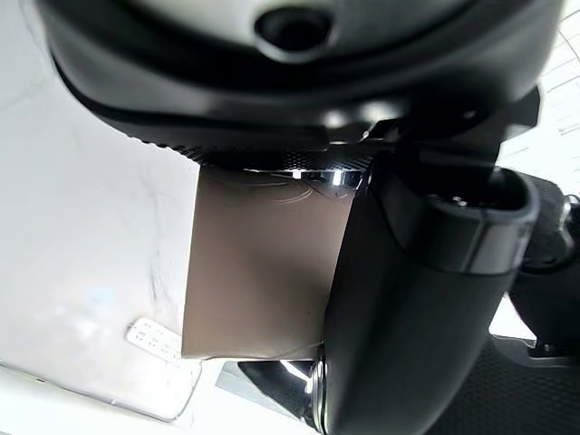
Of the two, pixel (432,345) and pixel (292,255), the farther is pixel (292,255).
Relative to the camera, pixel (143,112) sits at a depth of 6 cm.
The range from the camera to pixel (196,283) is 10 cm.
